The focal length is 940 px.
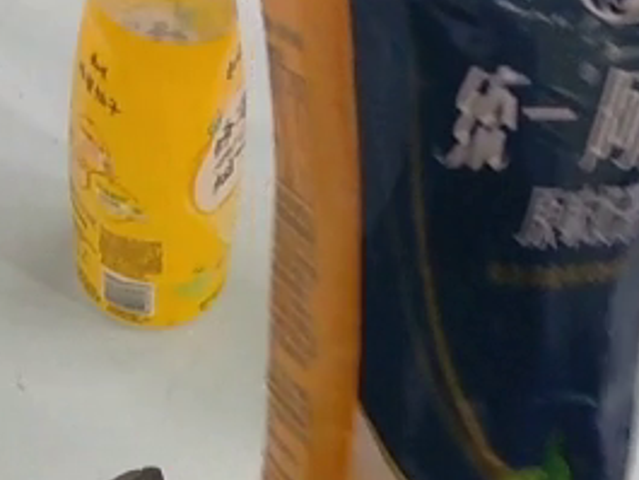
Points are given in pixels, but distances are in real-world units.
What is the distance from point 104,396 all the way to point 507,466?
31.4 centimetres

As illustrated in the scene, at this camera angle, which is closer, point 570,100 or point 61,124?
point 570,100

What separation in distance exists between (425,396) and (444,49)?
1.84 inches

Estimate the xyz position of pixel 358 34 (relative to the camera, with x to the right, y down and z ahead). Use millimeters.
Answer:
(5, -24, 115)

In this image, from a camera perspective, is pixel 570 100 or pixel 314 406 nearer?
pixel 570 100

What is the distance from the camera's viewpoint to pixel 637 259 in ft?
0.416

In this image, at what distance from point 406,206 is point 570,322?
28 millimetres

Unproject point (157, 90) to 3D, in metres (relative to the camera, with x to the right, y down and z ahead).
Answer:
(-0.050, -0.046, 0.321)

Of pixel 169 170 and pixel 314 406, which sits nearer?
pixel 314 406

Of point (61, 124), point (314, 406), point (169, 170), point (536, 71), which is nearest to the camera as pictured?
point (536, 71)

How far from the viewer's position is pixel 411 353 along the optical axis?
0.127 meters

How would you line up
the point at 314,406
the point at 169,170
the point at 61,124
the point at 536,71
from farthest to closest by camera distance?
the point at 61,124 > the point at 169,170 > the point at 314,406 > the point at 536,71

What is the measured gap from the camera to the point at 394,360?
0.128m

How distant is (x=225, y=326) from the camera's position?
44.8 cm

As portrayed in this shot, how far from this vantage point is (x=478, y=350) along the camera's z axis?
126 millimetres

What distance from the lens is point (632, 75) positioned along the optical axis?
11.3 cm

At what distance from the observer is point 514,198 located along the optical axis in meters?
0.117

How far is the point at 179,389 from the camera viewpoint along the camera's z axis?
1.402 ft

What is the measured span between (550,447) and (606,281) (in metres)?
0.026

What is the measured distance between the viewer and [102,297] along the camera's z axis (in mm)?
429

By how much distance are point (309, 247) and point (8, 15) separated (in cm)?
43.8

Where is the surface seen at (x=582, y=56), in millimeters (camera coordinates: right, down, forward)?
(31, -21, 111)

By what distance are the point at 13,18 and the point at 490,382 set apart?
452 millimetres
